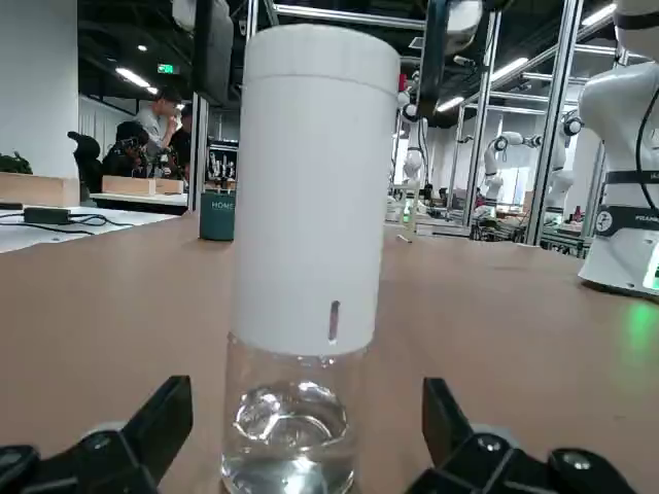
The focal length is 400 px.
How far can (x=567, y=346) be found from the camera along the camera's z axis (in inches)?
15.46

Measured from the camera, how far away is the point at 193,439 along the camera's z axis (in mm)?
200

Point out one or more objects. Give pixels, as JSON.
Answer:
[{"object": "clear bottle", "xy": [290, 433]}]

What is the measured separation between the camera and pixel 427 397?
130 mm

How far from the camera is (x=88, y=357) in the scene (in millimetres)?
276

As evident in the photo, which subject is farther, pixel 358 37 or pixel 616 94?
pixel 616 94

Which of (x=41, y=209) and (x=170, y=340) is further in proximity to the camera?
(x=41, y=209)

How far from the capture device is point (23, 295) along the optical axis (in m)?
0.389

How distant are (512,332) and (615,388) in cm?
11.9

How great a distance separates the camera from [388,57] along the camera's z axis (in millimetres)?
135

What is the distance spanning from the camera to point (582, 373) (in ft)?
1.082

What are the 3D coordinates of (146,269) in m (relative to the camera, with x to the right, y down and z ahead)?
(-0.252, 0.022, 0.543)

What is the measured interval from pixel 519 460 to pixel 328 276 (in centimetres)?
7.5

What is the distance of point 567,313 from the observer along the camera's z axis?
0.519 metres

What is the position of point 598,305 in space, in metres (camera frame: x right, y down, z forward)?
(0.393, 0.077, 0.582)

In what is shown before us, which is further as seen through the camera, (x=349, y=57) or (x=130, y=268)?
(x=130, y=268)

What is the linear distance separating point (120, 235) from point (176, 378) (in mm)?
757

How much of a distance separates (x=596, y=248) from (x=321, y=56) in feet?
2.535
